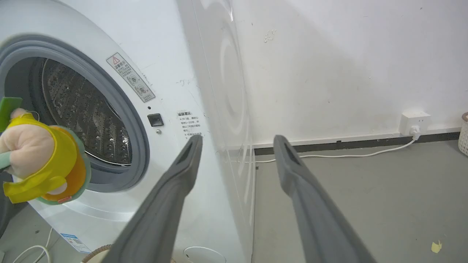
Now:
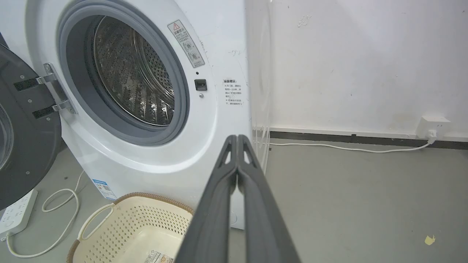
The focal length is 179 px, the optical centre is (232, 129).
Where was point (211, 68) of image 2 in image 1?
[161, 101]
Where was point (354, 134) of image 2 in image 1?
[339, 140]
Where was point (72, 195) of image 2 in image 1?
[43, 252]
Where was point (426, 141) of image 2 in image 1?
[411, 137]
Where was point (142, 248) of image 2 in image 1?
out of view
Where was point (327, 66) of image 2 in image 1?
[299, 77]
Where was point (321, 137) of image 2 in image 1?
[307, 148]
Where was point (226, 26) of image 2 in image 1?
[168, 54]
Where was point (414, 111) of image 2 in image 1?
[393, 109]
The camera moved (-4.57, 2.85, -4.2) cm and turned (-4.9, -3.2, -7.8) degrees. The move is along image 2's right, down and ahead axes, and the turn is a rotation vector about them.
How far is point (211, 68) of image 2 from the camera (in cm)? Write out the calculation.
Same point in image 1: (161, 101)
Lens distortion: small
Without the rotation = (161, 101) rotated by (4.9, 3.2, 7.8) degrees = (177, 77)
Shift in x = 177 − 211 = -34 px
Pixels from centre = 177 − 232 = -55 px
Depth = (focal length × move right − pixels from centre × move ahead) ÷ shift = (179 × (-4.57) − (-55) × (-4.2)) ÷ (-34) = (-818.03 − 231) ÷ (-34) = -1049.03 ÷ (-34) = 30.9 cm
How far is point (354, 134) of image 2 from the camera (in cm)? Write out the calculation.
Same point in image 1: (339, 140)
Lens distortion: small
Without the rotation = (339, 140) rotated by (4.9, 3.2, 7.8) degrees = (351, 140)
Shift in y = 140 − 134 = 6 px, too small to triangulate
Depth ≈ 82.9 cm
